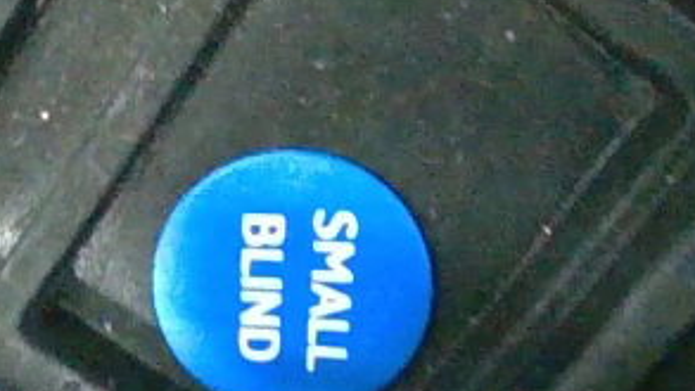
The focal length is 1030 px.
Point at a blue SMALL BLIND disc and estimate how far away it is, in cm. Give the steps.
Pixel: (295, 283)
Edge pixels: (166, 220), (419, 346)
Size in the image = √((419 − 166)² + (346 − 220)²) = 283 px
Physical size ≈ 5.0 cm
Distance from the camera = focal length × physical size / size in the image = 1030 × 5.0 / 283 = 18.2 cm
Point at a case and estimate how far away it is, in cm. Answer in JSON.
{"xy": [442, 27], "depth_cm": 17.1}
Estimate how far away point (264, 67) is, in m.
0.173
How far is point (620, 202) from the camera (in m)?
0.167
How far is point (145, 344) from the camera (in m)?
0.188
